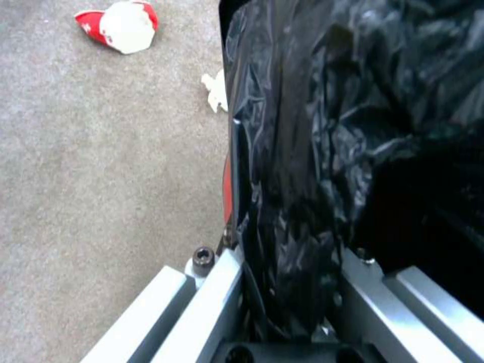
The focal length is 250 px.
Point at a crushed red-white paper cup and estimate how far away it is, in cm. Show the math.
Location: (126, 26)
Edges: (90, 36), (157, 19)
Size in pixels = √((157 − 90)² + (36 − 19)²) = 69 px
Real size ≈ 14.2 cm
Depth = focal length × real size ÷ size in pixels = 250 × 14.2 ÷ 69 = 51.4 cm
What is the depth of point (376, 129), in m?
0.06
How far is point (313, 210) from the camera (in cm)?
6.7
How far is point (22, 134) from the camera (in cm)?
40.1
